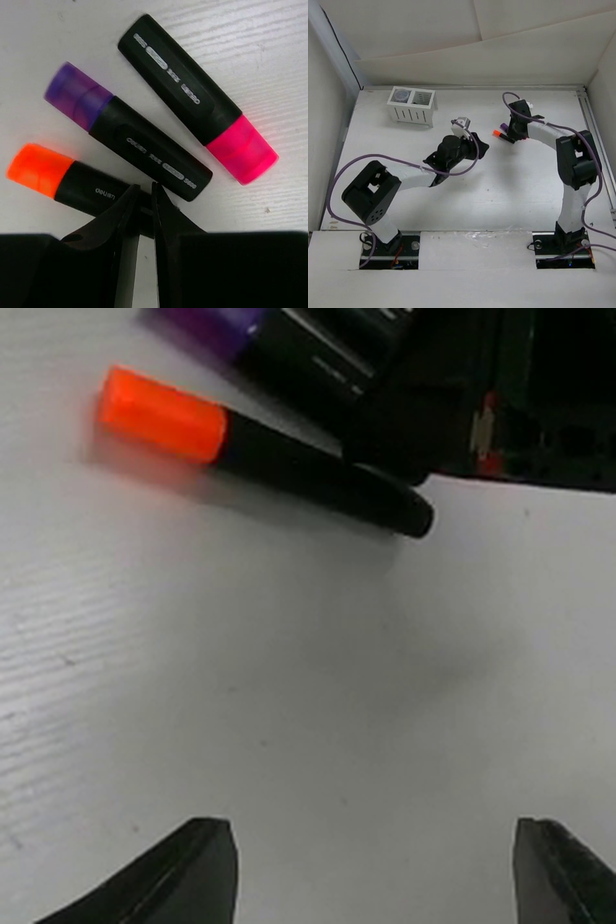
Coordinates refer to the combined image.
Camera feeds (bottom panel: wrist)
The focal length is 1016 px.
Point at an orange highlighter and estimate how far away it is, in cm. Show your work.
Position in the image: (254, 454)
Edges: (102, 394), (430, 522)
Span in the image = √((430 - 102)² + (522 - 394)²) = 352 px
Real span ≈ 10.7 cm
Depth = focal length · real span / span in the image = 1016 · 10.7 / 352 = 30.9 cm
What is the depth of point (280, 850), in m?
0.277
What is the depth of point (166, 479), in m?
0.296
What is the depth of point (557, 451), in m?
0.241
